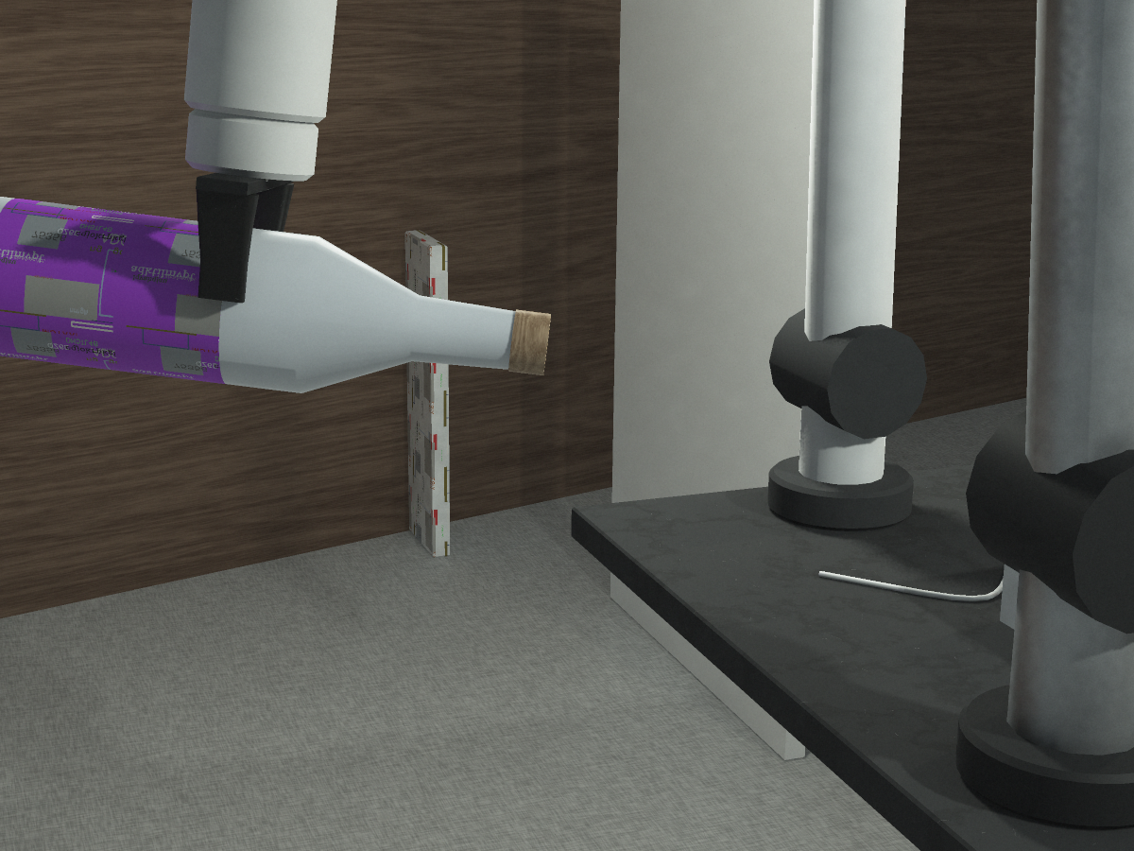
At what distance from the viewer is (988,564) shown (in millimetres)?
1461

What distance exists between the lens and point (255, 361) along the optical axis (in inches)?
32.64

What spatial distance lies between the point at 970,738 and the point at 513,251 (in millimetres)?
3311

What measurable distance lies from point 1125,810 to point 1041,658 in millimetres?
97

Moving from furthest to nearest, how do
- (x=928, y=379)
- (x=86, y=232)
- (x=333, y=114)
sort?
(x=928, y=379)
(x=333, y=114)
(x=86, y=232)

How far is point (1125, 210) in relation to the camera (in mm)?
955

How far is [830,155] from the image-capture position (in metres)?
1.480

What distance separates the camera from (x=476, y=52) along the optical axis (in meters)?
4.116

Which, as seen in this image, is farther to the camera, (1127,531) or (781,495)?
(781,495)

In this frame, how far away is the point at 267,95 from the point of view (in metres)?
0.807

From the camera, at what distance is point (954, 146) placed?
202.46 inches

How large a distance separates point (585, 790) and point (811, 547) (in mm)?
1616

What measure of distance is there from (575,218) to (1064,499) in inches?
135.89

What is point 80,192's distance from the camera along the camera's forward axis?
11.914 ft

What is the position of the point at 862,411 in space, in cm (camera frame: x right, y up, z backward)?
(25.2, 1.2, -151.4)

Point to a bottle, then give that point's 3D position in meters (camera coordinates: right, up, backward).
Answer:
(266,339), at (-0.139, 0.040, -0.822)

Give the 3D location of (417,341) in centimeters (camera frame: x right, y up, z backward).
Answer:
(-7.1, 4.0, -84.3)

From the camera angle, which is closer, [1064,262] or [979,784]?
[1064,262]
